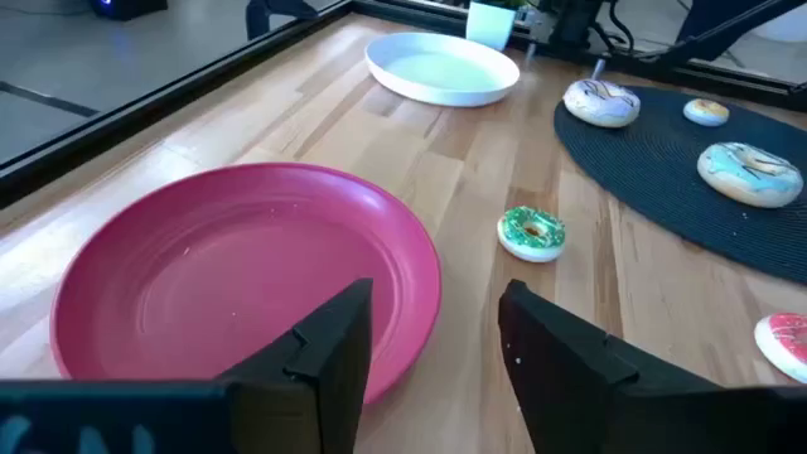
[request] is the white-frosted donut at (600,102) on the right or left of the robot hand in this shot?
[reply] Right.
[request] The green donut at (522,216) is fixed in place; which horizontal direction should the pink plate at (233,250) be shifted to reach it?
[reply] Right.
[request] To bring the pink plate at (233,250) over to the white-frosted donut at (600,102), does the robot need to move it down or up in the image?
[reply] Up.
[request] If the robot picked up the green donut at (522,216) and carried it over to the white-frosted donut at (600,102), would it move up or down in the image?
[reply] Up.
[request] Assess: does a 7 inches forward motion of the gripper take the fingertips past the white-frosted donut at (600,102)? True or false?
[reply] False.
